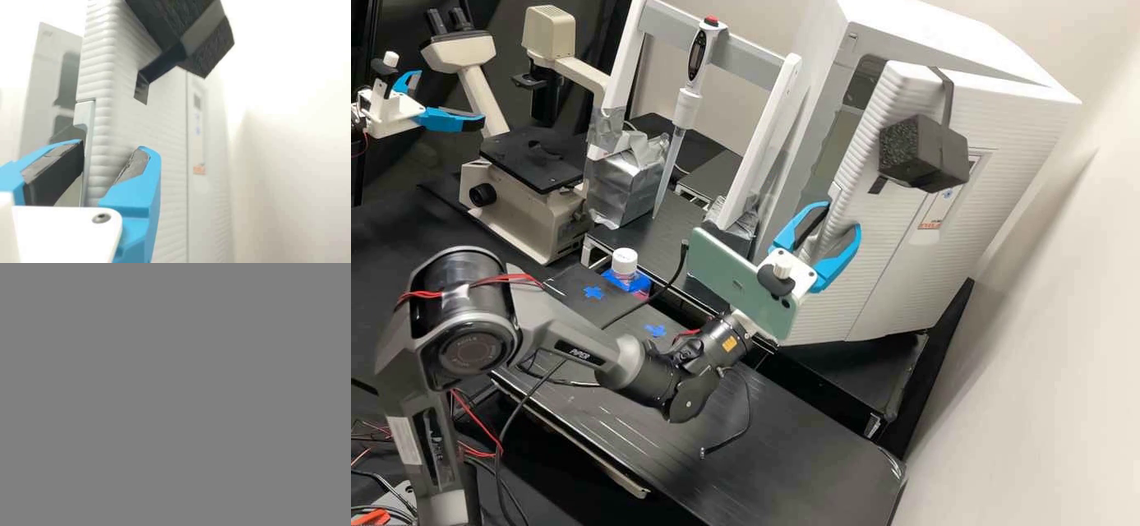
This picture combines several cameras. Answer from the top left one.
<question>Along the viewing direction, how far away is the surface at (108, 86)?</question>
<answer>Roughly 130 millimetres</answer>
